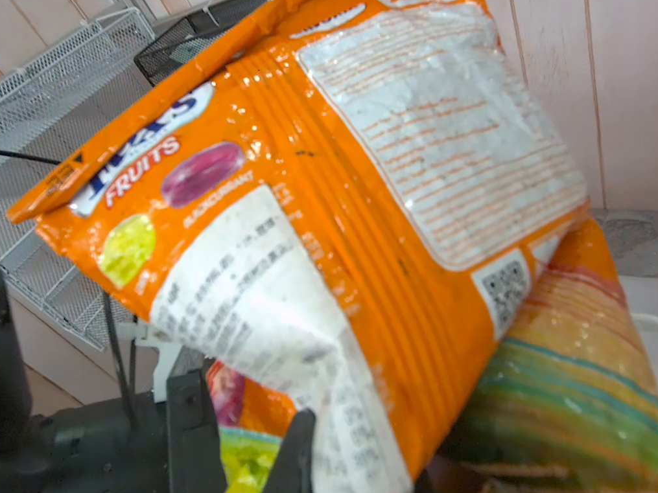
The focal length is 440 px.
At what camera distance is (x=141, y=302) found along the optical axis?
93 millimetres

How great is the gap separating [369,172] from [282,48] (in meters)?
0.042

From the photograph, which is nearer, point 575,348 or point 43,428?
point 575,348

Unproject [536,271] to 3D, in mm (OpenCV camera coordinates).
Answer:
(44, 5, 92)

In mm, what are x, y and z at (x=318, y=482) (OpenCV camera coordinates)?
(-1, 33, 72)

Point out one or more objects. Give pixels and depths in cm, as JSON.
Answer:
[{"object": "striped packet", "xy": [580, 412], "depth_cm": 8.1}, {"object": "orange-and-white packet", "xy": [360, 182], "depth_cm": 8.9}]

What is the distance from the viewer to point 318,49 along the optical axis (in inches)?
4.16

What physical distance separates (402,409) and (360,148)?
0.049m

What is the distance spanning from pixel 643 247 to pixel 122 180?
56.9cm

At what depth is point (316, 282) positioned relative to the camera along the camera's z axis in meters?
0.080

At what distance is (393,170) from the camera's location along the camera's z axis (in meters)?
0.090

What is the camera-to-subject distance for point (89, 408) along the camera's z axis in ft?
0.687

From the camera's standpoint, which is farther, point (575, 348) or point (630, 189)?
point (630, 189)

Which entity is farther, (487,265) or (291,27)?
(291,27)

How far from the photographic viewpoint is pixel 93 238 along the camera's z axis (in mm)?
97

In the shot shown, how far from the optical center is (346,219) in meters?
0.085

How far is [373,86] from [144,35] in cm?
69.0

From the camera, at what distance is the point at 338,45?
4.17 inches
